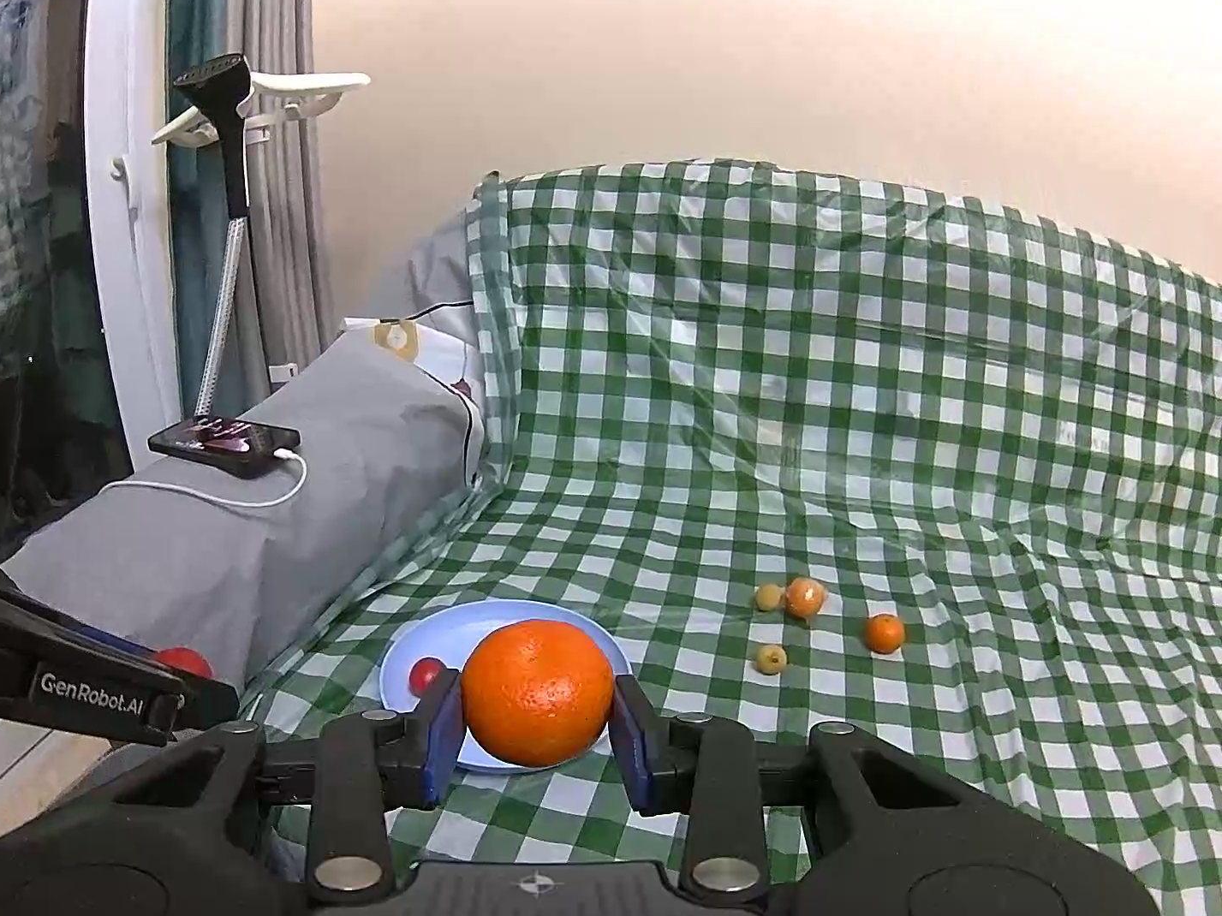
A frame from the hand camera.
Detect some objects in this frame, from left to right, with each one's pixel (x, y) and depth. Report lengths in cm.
black smartphone: [242, 449], 51.3 cm
white plastic hanger: [301, 97], 71.0 cm
white plate: [450, 635], 54.7 cm

